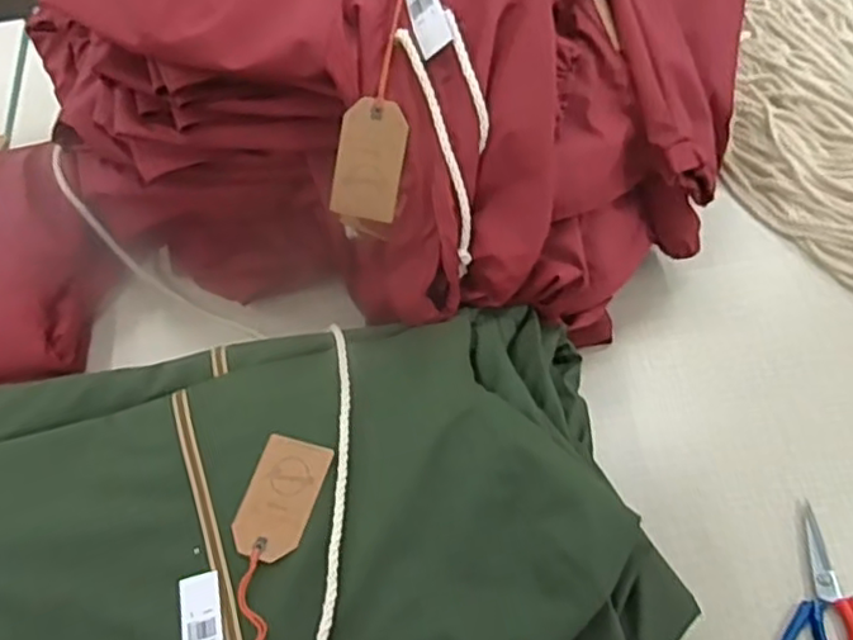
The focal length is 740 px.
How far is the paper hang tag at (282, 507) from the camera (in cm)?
59.1
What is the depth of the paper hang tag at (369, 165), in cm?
65.0
